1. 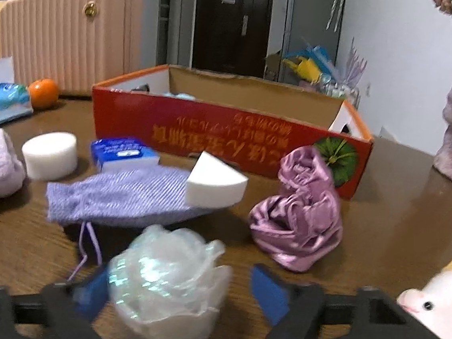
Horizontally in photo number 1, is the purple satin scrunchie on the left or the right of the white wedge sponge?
right

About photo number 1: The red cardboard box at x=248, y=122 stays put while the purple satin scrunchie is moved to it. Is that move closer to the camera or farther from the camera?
farther

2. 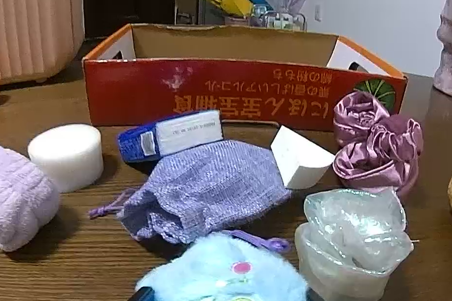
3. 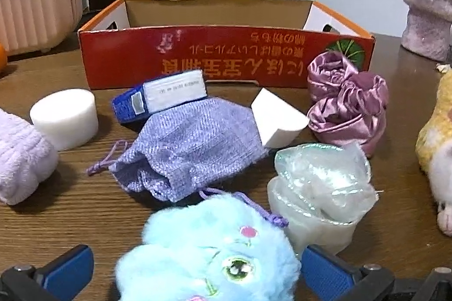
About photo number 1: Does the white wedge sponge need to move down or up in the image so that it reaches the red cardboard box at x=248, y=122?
up

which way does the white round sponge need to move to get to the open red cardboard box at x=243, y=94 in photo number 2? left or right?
right

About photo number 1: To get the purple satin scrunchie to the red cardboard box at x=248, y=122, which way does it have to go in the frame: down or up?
up

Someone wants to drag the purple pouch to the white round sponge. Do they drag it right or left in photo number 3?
left

